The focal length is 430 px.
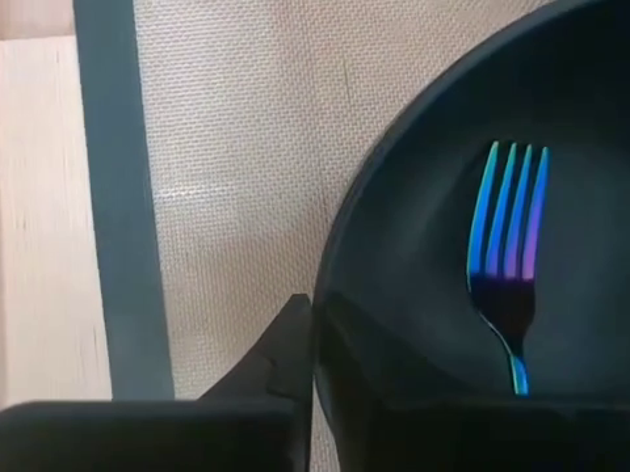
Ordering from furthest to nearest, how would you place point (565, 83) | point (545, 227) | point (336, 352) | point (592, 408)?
point (545, 227) → point (565, 83) → point (336, 352) → point (592, 408)

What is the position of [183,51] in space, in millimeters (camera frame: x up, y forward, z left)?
(78, 176, 56)

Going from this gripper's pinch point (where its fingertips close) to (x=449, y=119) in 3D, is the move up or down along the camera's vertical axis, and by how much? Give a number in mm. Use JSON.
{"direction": "up", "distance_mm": 56}

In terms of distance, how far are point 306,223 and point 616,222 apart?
0.370ft

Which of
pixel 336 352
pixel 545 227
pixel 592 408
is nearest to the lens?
pixel 592 408

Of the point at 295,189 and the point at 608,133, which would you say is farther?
the point at 295,189

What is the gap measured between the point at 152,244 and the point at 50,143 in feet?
0.196

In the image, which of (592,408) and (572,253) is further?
(572,253)

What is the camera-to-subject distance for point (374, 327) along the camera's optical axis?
0.278 feet

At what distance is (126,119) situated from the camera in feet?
0.562

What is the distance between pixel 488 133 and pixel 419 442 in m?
0.120

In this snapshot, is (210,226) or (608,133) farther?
(210,226)

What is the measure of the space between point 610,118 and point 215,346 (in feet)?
0.530

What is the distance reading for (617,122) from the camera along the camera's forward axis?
0.144m

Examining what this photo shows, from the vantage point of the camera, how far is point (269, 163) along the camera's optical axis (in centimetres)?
17.9

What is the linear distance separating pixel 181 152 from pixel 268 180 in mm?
38

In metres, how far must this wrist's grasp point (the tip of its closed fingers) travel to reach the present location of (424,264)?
0.056

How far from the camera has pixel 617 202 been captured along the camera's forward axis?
0.519 feet

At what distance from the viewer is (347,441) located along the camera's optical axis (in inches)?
3.05

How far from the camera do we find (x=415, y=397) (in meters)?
0.059

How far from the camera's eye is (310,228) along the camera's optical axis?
0.592 feet

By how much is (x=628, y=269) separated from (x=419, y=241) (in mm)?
82

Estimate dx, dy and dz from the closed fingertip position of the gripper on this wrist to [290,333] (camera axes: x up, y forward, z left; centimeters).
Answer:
(0.1, -3.0, 0.5)

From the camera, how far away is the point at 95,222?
0.168 meters

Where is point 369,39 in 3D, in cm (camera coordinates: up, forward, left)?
(8.5, 18.8, -2.3)

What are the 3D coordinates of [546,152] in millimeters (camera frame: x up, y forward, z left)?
(28, 150, -77)

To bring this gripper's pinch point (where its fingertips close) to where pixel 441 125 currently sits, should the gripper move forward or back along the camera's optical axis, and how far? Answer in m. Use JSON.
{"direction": "forward", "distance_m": 0.029}
